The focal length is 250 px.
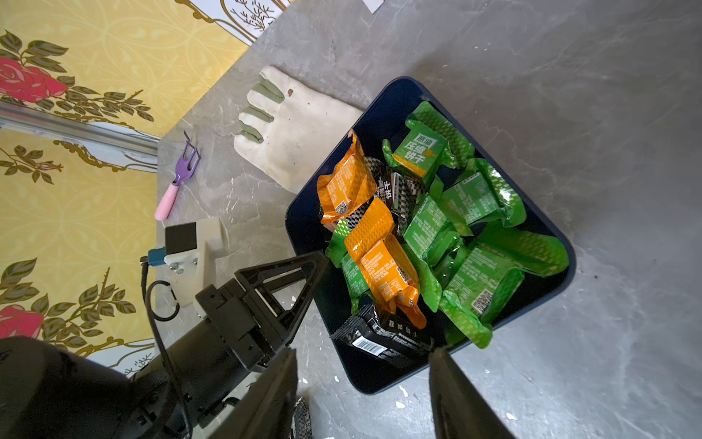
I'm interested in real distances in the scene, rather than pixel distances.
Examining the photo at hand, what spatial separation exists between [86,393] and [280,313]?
11.3cm

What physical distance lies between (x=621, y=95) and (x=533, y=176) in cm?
7.1

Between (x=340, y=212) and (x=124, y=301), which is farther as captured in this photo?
(x=124, y=301)

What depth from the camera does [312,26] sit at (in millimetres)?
369

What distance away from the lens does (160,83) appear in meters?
0.535

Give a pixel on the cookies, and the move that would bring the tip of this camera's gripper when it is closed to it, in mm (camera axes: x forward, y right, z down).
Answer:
(429, 228), offset (96, 55, -45)

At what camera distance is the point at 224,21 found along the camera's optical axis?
17.26 inches

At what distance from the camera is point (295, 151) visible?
0.350m

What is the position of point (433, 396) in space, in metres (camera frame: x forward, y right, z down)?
(0.092, 0.028, 0.061)

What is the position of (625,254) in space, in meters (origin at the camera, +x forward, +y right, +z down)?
(0.165, 0.180, 0.021)

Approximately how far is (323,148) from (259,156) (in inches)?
5.64

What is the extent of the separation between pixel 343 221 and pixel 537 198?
0.164m

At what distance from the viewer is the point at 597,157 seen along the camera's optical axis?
17.7 cm

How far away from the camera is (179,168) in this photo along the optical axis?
0.572 m

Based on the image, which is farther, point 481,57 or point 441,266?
point 481,57

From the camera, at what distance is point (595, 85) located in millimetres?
181

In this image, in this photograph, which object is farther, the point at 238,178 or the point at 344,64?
the point at 238,178

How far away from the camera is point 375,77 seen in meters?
0.295
